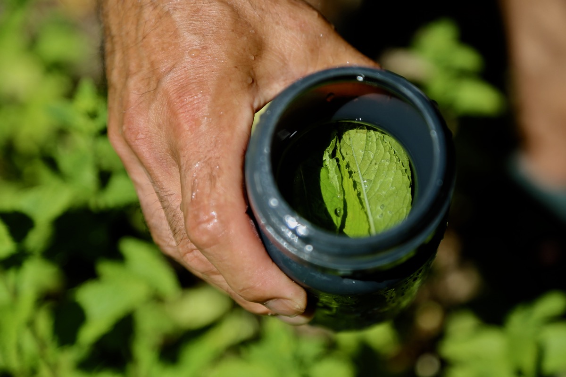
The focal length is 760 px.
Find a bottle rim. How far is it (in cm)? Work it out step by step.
Pixel: (326, 241)
Opposite edges: (255, 215), (452, 151)
Apparent span = √((452 - 255)² + (215 - 151)²) = 207 px
Real span ≈ 7.1 cm
Distance from the camera = focal length × real span / apparent span = 760 × 7.1 / 207 = 26.1 cm
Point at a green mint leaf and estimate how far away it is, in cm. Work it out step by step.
Pixel: (365, 181)
Opposite edges: (357, 124), (373, 234)
Apparent span = √((373 - 357)² + (234 - 124)²) = 111 px
Real span ≈ 4.1 cm
Distance from the camera = focal length × real span / apparent span = 760 × 4.1 / 111 = 28.1 cm
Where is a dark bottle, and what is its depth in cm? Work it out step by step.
Pixel: (342, 257)
Opposite edges: (347, 67), (358, 326)
Apparent span = √((358 - 347)² + (326 - 67)²) = 259 px
Real span ≈ 9.4 cm
Distance from the camera = focal length × real span / apparent span = 760 × 9.4 / 259 = 27.6 cm
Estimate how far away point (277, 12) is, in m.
0.34
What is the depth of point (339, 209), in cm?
28.1
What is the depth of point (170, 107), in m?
0.32
